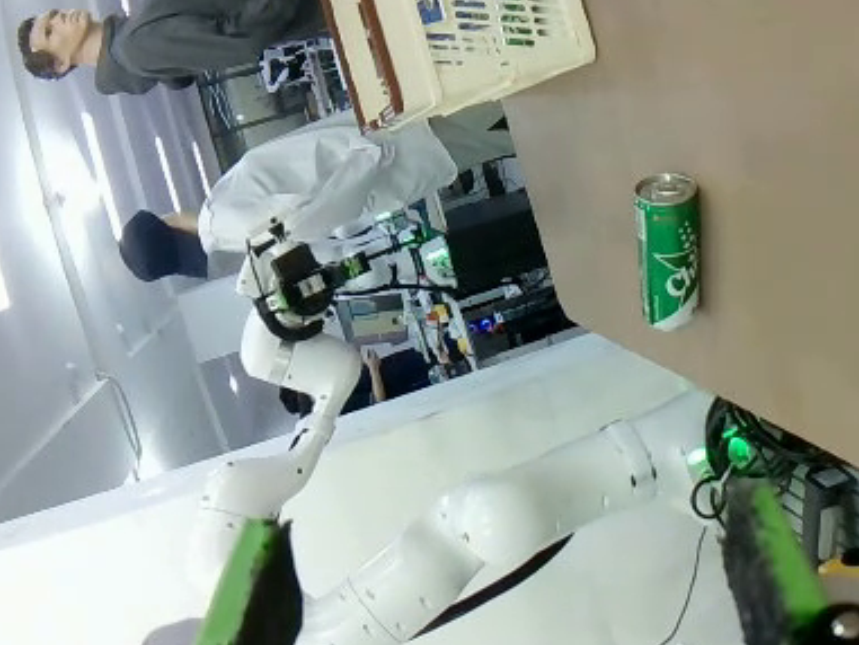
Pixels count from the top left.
> What width must the gripper clear to close on the can, in m? No need to be exact.
0.05
> wondering how long the can is
In m, please. No need to be exact.
0.14
> Camera-to-can range, in m? No need to be exact.
0.65
